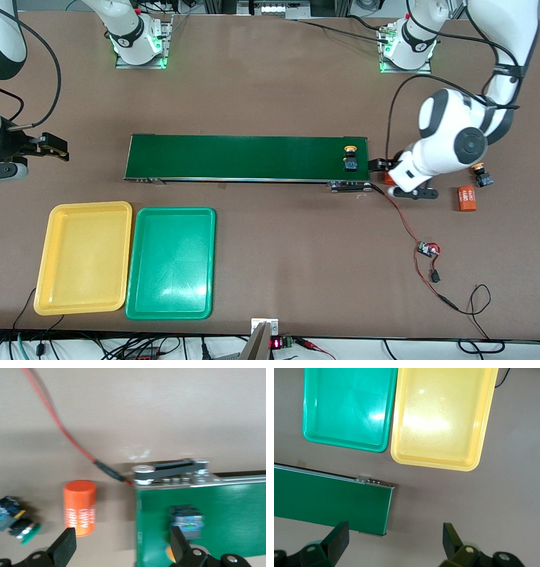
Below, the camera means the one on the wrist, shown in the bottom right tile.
Input: what in-plane offset gets the end effector aligned with the yellow tray at column 440, row 417 in the wrist cam view
A: 11cm to the right, then 17cm up B: 11cm to the left, then 17cm up C: 11cm to the left, then 17cm down D: 11cm to the right, then 17cm down
Output: A
Input: Give the along-axis distance from the fingertip plane to the yellow tray at column 440, row 417.
A: 16cm B: 33cm
Output: B
